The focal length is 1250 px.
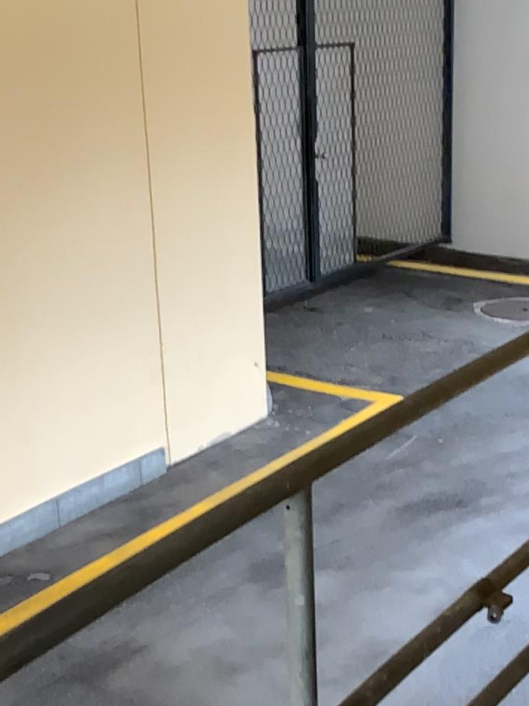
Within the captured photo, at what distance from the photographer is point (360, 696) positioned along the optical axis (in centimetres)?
196

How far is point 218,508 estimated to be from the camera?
1681 mm

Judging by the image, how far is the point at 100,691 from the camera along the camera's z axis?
15.2 ft

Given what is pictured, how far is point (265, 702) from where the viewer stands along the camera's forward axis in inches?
178
